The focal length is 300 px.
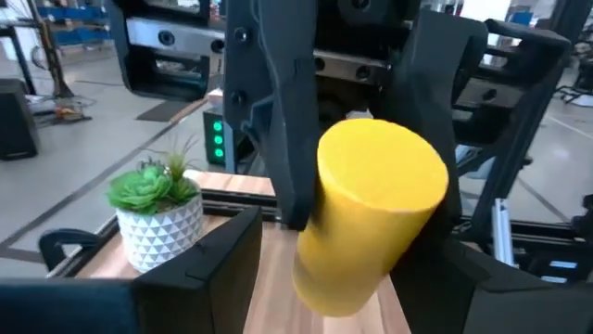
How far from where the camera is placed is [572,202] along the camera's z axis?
2.509m

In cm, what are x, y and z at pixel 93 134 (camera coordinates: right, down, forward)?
(-236.9, -40.1, 342.9)

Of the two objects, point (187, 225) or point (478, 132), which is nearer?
point (478, 132)

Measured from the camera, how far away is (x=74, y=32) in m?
4.729

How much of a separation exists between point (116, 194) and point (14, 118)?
3.324 meters

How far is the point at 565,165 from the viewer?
10.309ft

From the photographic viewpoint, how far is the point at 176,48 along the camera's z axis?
0.394ft

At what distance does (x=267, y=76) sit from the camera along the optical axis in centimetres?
11.4

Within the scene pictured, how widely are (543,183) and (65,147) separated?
4.751m

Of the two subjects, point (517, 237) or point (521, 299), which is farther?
point (517, 237)

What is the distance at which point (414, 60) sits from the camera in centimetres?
10.2

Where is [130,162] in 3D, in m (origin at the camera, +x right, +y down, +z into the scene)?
(-1.625, -0.067, 2.879)

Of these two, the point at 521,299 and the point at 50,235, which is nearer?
the point at 521,299

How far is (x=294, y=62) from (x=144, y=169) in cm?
47.6

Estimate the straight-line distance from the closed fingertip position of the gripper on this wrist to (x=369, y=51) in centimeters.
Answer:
7.6

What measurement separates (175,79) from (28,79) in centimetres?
550.4

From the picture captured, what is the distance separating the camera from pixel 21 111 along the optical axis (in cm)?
275.2

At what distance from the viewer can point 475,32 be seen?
0.345 feet

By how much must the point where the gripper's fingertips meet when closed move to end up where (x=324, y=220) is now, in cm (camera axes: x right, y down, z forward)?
(-0.4, -0.6, -3.4)

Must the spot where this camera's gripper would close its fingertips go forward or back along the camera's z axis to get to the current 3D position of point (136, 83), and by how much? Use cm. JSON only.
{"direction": "forward", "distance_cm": 2.5}

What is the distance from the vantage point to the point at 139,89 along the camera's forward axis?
0.135 m

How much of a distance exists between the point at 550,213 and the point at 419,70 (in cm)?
299.0

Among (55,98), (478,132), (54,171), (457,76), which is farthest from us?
(55,98)

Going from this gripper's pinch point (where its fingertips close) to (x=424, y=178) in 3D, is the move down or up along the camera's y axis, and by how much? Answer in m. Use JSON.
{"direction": "up", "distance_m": 0.017}

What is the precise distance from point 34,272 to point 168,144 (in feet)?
6.084

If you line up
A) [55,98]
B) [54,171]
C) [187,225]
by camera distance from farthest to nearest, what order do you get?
[55,98] → [54,171] → [187,225]

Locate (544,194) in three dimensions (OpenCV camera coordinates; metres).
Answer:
(2.150, 0.215, 2.598)
